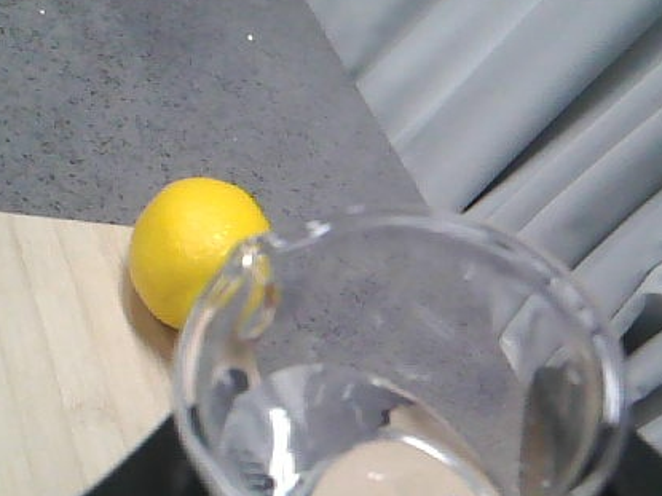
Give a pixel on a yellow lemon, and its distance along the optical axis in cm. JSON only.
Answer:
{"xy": [195, 249], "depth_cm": 34.1}

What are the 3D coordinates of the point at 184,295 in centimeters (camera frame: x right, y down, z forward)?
(-6.2, 2.0, 34.1)

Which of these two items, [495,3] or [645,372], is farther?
[495,3]

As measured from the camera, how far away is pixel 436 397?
123 mm

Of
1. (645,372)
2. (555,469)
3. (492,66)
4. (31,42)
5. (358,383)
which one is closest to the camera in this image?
(555,469)

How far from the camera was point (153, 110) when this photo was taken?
52.1 centimetres

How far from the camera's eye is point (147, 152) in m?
0.489

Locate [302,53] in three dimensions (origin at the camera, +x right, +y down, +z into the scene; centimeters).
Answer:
(-2.7, -18.6, 74.3)

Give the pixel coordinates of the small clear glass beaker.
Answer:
(399, 407)

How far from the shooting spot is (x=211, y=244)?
0.343 m

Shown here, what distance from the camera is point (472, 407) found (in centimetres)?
12.1

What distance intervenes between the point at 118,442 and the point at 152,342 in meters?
0.055

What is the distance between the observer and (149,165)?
0.482 metres

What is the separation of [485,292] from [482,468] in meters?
0.032

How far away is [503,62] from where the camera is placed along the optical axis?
2.216 feet

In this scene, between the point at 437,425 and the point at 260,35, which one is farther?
the point at 260,35

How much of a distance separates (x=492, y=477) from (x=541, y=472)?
2.0 cm

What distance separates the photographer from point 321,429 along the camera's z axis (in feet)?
0.394

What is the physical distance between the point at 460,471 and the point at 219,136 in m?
0.455
